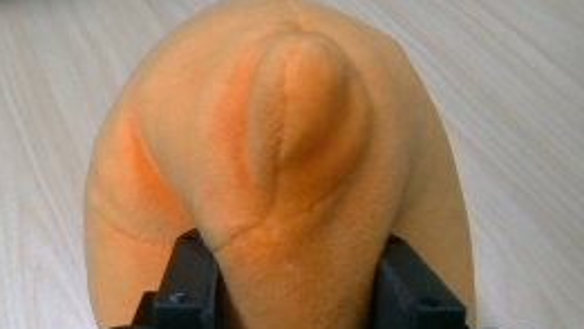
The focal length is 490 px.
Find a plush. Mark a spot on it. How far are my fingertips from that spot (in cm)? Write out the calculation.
Where the fingertips would meet: pixel (277, 256), depth ≈ 11.2 cm
Plush: pixel (269, 144), depth ≈ 7.7 cm
Forward = object depth − fingertip depth = 7.7 − 11.2 = -3.5 cm
Right of the fingertips ≈ -0.4 cm
Down from the fingertips ≈ -2.0 cm
Total distance = √(forward² + right² + down²) = √((-3.5)² + (-0.4)² + (-2.0)²) = 4.1 cm
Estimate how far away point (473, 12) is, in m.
0.304
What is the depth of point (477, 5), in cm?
30.7
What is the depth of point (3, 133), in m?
0.284
